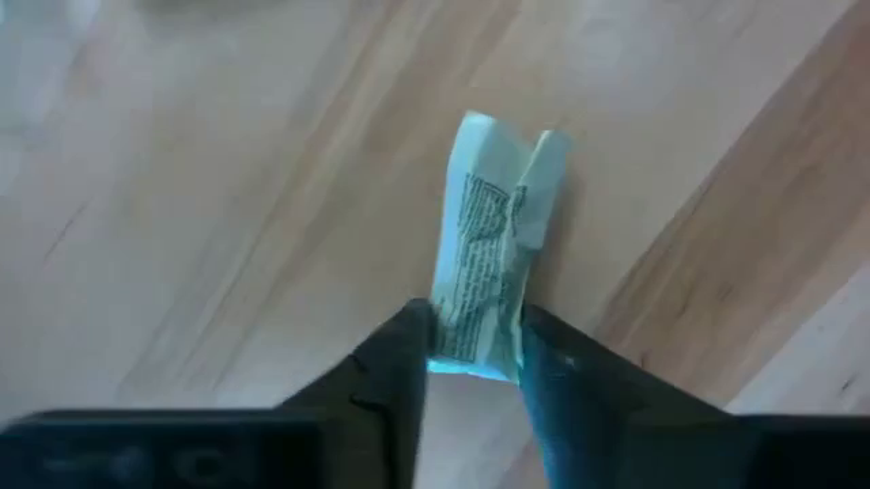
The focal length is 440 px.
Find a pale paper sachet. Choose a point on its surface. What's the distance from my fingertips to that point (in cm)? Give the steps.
Where the fingertips would meet: at (479, 325), depth ≈ 11.0 cm
Pale paper sachet: at (506, 171), depth ≈ 9.7 cm
Forward = object depth - fingertip depth = 9.7 - 11.0 = -1.3 cm
Right of the fingertips ≈ 0.5 cm
Down from the fingertips ≈ -3.6 cm
Straight-line distance = √(forward² + right² + down²) = √((-1.3)² + 0.5² + (-3.6)²) = 3.9 cm
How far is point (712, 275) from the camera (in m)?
0.105
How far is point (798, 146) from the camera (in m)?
0.099
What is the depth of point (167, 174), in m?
0.103
